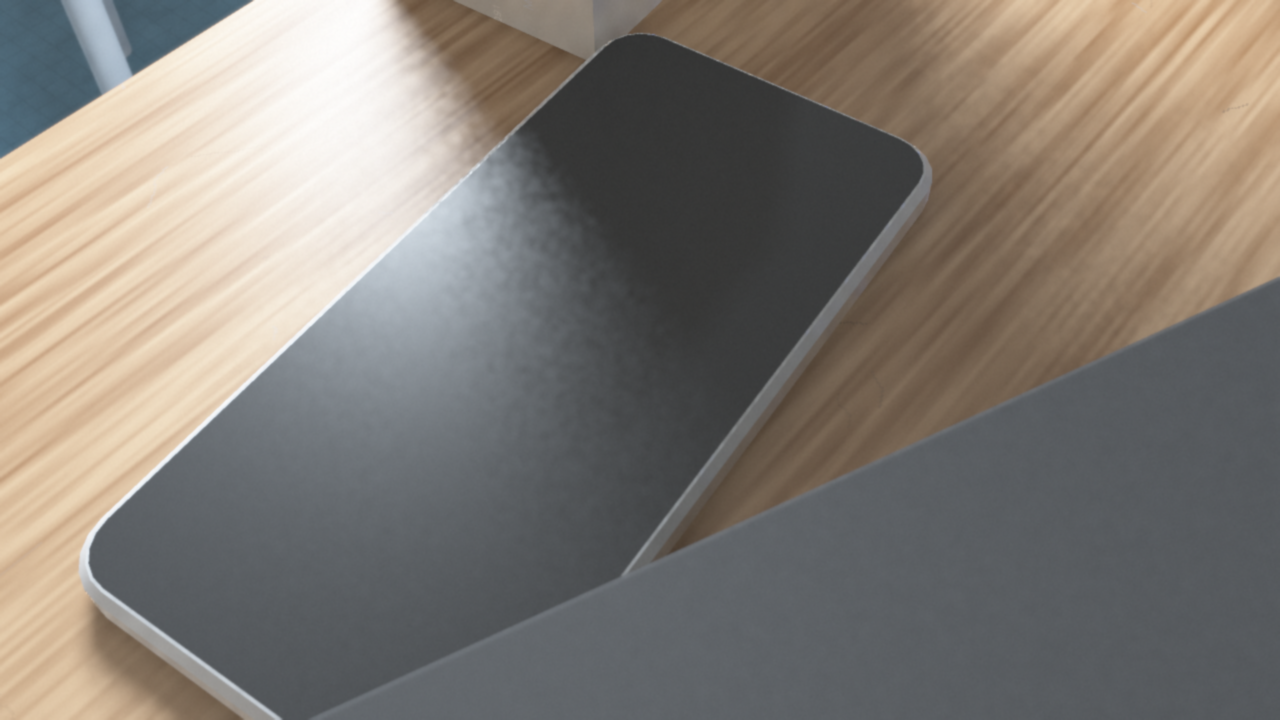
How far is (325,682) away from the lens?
187mm

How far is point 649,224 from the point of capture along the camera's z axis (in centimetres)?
24.1

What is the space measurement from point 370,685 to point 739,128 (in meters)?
0.130

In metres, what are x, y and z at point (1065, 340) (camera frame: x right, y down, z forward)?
(0.077, -0.004, 0.235)

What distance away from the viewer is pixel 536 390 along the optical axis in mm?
218

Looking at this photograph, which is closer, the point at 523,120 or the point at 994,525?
the point at 994,525

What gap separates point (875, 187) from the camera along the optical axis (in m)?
0.247

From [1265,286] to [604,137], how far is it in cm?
13.9

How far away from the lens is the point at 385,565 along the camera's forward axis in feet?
0.651

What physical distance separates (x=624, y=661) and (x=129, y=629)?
108mm

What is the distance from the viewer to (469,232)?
0.789 feet

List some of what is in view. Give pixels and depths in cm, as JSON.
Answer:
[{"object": "phone", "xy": [511, 386], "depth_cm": 21.9}]

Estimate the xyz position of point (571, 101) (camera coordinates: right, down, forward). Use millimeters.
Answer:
(-14, -52, 262)

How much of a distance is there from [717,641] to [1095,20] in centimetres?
21.9

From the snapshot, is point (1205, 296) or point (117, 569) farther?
point (1205, 296)

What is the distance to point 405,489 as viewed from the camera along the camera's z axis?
0.678ft

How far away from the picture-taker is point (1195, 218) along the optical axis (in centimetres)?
25.3

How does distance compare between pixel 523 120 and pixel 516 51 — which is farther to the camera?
pixel 516 51
